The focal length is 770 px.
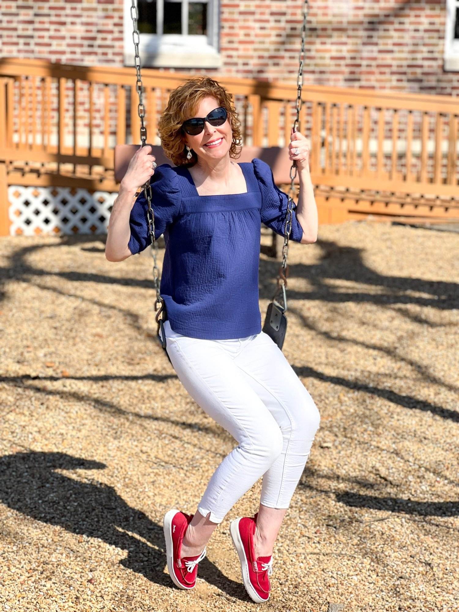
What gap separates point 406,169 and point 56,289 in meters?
4.03

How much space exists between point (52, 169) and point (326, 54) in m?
4.14

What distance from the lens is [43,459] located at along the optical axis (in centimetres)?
383

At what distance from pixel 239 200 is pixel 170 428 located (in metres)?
1.91

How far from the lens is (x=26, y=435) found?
13.3 ft

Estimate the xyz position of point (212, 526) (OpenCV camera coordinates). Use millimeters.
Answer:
(-58, 756, 2645)

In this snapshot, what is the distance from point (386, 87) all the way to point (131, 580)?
8.77 m

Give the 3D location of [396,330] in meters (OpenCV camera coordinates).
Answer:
(1.25, 0.19, 5.78)

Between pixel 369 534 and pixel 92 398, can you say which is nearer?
pixel 369 534

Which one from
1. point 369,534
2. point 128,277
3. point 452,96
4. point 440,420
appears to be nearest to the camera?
point 369,534

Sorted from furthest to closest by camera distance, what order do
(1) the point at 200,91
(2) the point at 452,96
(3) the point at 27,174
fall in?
(2) the point at 452,96, (3) the point at 27,174, (1) the point at 200,91

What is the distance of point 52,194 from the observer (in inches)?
332

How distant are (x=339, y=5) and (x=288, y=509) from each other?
8.38 meters

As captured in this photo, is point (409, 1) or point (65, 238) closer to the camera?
point (65, 238)

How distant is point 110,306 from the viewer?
6.13 metres

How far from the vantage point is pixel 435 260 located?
24.5ft

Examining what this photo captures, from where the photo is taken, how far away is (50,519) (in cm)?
329

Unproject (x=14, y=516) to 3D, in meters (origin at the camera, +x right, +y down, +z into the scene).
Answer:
(-0.92, 0.90, 3.29)

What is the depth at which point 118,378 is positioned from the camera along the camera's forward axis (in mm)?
4766

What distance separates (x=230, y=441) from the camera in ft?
13.5

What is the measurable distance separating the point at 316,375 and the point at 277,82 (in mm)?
5737

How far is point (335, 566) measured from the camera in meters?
3.03

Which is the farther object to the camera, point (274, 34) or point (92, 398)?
point (274, 34)
